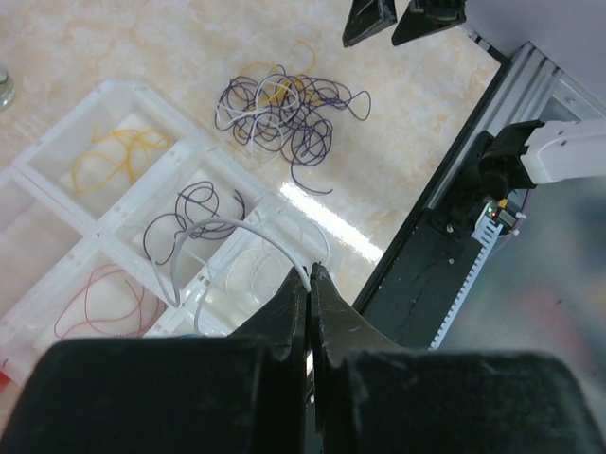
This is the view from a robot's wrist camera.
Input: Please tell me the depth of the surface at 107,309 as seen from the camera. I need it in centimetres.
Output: 46.7 cm
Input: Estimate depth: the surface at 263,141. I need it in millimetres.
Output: 546 mm
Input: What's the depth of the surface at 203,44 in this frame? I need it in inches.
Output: 21.5 in
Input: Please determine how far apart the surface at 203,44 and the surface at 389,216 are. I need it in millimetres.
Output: 381 mm
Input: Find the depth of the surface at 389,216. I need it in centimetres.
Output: 57.5 cm
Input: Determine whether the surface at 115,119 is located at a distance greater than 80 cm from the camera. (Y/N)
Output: N
